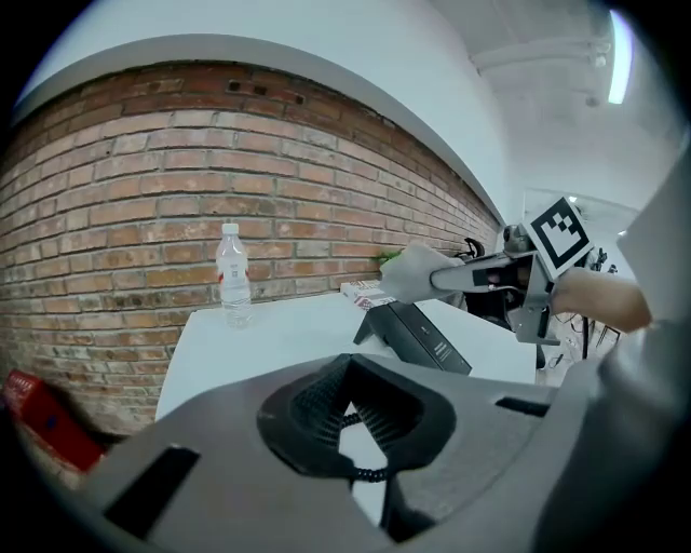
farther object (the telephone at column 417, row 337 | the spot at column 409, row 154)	the spot at column 409, row 154
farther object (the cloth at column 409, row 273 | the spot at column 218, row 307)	the spot at column 218, row 307
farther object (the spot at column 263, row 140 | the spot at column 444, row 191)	the spot at column 444, row 191
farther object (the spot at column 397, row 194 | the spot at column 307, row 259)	the spot at column 397, row 194
